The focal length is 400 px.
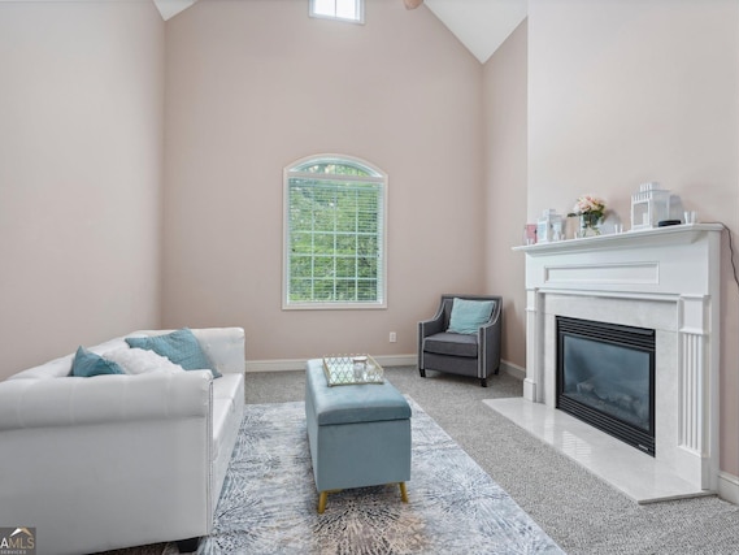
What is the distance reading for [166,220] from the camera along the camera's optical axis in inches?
180

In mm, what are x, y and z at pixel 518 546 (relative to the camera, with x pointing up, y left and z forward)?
(-1135, -631, 1686)

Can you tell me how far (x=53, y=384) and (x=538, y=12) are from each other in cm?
437

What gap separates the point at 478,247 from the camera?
5.34 m

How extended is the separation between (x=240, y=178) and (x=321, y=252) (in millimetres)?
1294

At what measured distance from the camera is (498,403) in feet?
11.7

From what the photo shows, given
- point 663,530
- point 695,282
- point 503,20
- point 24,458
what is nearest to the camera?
point 24,458

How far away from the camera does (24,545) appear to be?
1.47 metres

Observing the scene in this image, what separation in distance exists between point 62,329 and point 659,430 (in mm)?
3725

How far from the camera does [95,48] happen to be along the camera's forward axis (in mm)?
2854

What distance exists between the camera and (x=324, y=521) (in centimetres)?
186

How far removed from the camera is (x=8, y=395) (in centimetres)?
144

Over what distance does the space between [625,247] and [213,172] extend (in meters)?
4.20

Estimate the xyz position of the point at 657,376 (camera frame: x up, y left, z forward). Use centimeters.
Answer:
(-61, -177, 245)

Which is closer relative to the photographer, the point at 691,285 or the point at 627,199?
the point at 691,285

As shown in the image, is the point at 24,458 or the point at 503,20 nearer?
the point at 24,458

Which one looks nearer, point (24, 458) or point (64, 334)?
point (24, 458)

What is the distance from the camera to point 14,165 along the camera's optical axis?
82.2 inches

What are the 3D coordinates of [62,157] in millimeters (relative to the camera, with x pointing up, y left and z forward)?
(743, 1905, 2475)

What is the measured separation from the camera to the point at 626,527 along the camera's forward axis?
182 centimetres

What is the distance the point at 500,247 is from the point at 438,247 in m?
0.78

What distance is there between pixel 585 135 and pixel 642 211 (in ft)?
2.85

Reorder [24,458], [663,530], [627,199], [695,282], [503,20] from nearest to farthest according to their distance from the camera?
1. [24,458]
2. [663,530]
3. [695,282]
4. [627,199]
5. [503,20]
